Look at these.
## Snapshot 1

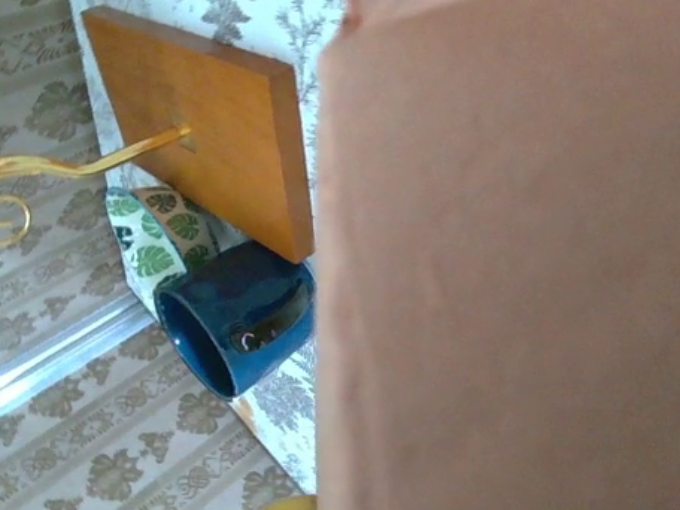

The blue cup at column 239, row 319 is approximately 8.1 cm in width.
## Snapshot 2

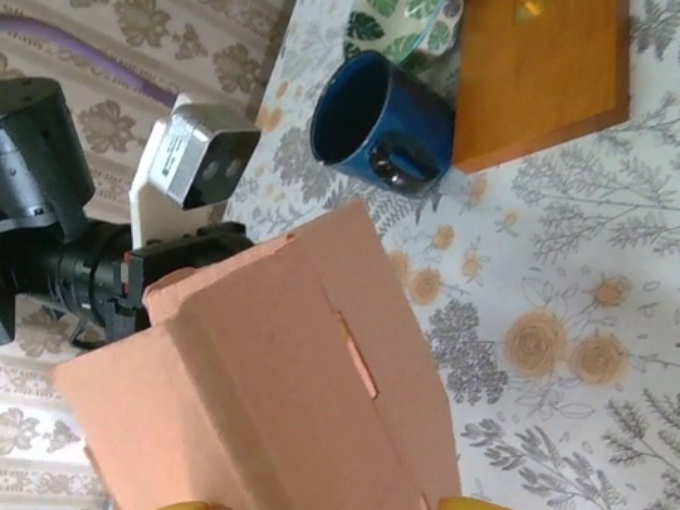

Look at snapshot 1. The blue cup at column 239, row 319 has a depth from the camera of 35.0 cm.
